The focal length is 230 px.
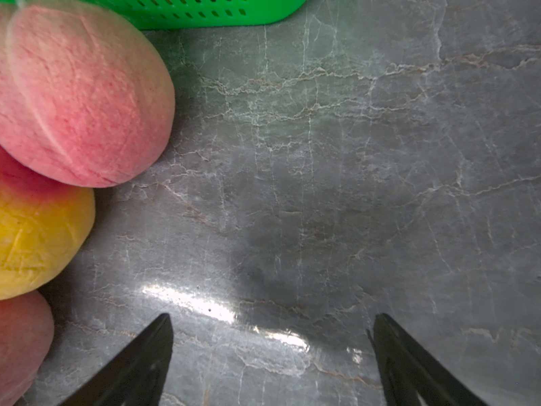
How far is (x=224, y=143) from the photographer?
13.6 cm

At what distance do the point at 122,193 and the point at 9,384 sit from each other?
10.2 centimetres

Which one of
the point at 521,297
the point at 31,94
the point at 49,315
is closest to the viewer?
the point at 31,94

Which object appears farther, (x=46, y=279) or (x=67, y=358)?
(x=67, y=358)

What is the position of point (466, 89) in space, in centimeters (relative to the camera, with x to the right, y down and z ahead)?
(10.2, -5.5, 11.7)

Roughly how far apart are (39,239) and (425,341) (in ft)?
0.622

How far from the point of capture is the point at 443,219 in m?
0.118

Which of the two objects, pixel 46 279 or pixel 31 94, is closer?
pixel 31 94

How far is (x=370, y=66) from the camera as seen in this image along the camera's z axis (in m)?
0.125

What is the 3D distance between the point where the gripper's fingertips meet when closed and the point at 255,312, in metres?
0.037

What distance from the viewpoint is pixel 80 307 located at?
0.148m

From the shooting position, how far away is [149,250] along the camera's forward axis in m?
0.142

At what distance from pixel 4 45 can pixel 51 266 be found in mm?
90

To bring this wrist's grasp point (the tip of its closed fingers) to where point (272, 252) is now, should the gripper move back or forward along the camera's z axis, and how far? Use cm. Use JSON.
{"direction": "forward", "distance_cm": 3.4}

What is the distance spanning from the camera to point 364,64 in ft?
0.411

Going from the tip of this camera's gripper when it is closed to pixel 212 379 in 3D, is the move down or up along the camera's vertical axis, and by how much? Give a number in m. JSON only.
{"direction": "down", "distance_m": 0.046}

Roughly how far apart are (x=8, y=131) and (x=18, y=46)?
1.11 inches

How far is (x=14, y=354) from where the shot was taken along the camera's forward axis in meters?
0.114

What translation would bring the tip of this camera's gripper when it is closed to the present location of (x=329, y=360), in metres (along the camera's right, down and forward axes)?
(0.032, 0.030, 0.028)

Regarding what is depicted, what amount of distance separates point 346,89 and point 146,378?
0.153 m

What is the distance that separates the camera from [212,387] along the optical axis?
0.133 meters

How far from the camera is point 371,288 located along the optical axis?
0.400 feet

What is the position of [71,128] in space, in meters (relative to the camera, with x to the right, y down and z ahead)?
(-0.075, -0.026, 0.085)

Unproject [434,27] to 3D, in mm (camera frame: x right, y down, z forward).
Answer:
(88, -88, 120)

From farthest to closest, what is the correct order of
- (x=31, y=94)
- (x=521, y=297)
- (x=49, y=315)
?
(x=49, y=315), (x=521, y=297), (x=31, y=94)

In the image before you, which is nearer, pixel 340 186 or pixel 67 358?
pixel 340 186

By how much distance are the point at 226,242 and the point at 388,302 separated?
93 millimetres
